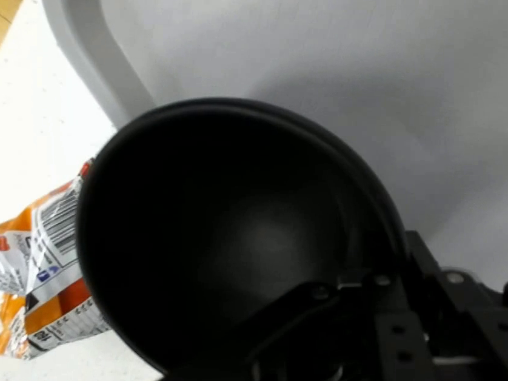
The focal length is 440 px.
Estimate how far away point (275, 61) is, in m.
0.222
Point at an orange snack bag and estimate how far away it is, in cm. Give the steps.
Position in the image: (54, 261)
Endpoints: (10, 219), (89, 337)
Apparent size = √((89 - 10)² + (337 - 219)²) = 142 px
Real size ≈ 8.5 cm
Depth = focal length · real size / apparent size = 440 · 8.5 / 142 = 26.3 cm
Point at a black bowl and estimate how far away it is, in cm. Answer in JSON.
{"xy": [211, 212], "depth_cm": 20.1}
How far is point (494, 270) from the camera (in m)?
0.274
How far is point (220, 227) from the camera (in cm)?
20.5
